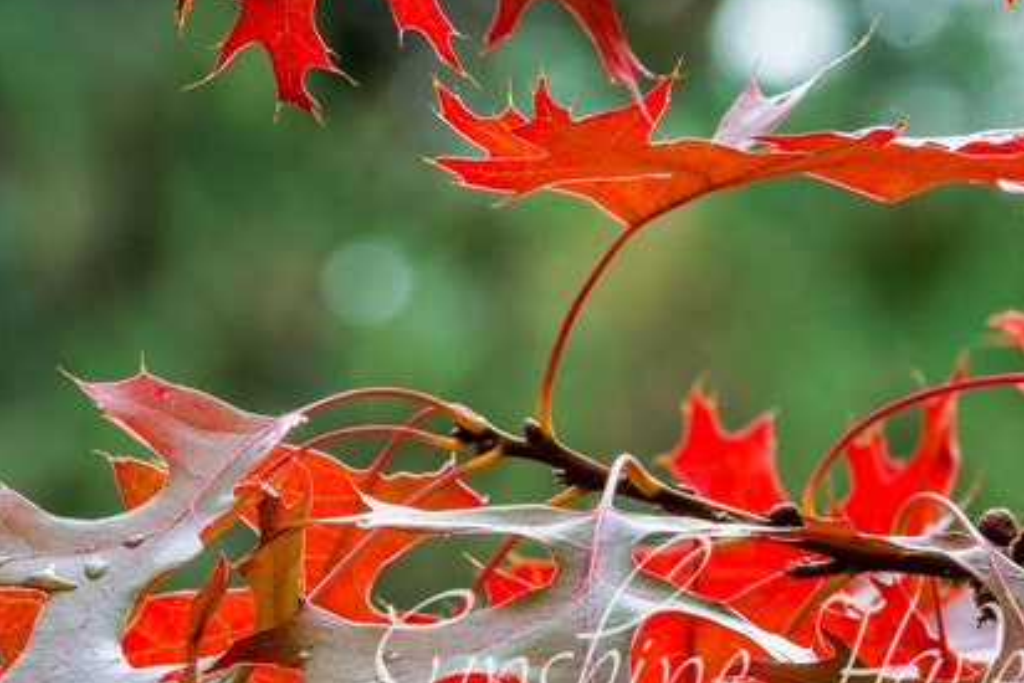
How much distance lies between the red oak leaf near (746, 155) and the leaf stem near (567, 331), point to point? 3.9 centimetres
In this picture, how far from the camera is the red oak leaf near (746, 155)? 45.7 centimetres
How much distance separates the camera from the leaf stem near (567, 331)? 47.6 centimetres
